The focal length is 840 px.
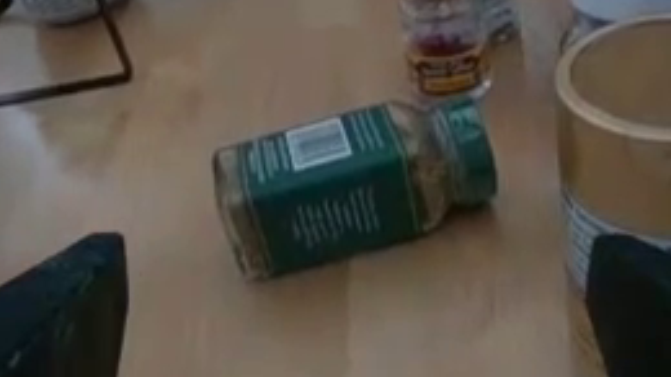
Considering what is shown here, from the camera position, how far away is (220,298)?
33.4cm

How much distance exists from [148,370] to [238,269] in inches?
2.23

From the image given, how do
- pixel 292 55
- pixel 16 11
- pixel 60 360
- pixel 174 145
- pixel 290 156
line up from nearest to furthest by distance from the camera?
pixel 60 360, pixel 290 156, pixel 174 145, pixel 292 55, pixel 16 11

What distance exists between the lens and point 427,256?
33.1 cm

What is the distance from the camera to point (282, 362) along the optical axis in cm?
30.2

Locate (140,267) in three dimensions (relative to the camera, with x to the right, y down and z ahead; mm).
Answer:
(-85, 34, 360)

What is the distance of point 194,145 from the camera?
1.409 ft

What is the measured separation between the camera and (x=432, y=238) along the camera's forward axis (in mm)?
338

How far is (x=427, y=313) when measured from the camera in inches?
12.09

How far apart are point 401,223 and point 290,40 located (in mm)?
208

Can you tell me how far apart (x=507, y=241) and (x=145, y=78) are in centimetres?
26.4

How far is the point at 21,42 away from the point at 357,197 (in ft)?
1.21

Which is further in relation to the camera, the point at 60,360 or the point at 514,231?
the point at 514,231

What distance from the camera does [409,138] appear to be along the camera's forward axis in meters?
0.32

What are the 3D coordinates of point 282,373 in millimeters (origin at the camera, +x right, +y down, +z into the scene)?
(-19, 64, 298)

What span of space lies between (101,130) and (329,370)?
231 millimetres

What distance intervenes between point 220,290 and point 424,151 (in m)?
0.10

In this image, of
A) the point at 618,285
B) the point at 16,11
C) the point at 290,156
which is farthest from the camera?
the point at 16,11

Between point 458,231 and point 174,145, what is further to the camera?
point 174,145

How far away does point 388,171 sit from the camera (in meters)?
0.32

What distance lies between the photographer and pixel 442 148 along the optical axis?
32.3 cm

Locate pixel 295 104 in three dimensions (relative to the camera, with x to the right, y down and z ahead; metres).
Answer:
(-0.022, -0.045, 0.442)

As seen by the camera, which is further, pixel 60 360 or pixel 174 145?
pixel 174 145
